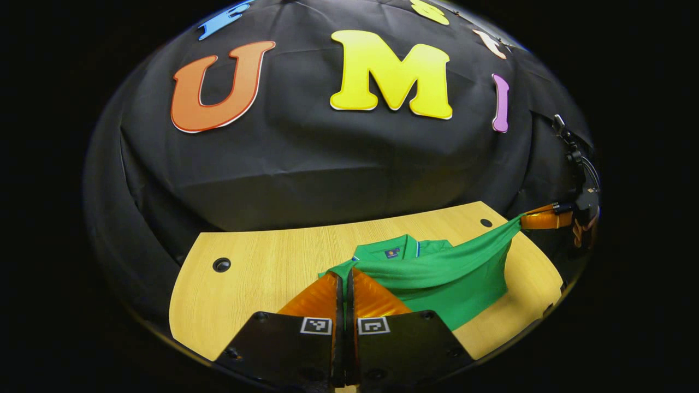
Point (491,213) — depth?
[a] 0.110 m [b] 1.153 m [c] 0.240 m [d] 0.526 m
[d]
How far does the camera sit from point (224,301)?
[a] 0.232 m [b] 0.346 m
[a]
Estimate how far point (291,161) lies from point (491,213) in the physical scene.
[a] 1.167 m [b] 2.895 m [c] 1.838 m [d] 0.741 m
[d]
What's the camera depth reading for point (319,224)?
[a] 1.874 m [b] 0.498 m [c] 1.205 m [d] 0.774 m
[b]
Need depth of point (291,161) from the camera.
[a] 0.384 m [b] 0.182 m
[a]
